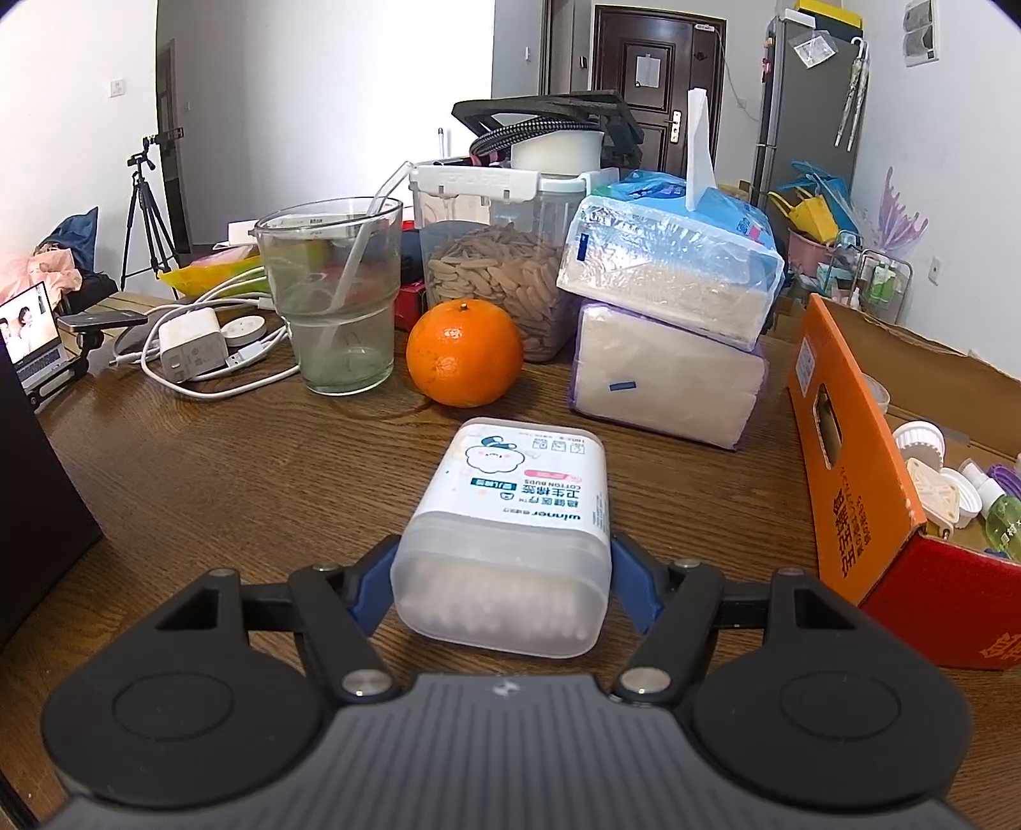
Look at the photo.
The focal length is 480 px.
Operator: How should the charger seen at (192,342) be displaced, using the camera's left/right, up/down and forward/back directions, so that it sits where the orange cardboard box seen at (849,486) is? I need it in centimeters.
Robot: right: 35 centimetres / down: 8 centimetres / back: 11 centimetres
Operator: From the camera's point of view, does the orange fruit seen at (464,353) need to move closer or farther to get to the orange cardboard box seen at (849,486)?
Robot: closer
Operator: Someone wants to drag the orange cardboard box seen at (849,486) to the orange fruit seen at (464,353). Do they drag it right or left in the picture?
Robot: left
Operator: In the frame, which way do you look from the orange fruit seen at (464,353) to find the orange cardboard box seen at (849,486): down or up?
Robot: down
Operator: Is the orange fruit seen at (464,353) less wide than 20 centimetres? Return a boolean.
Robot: true
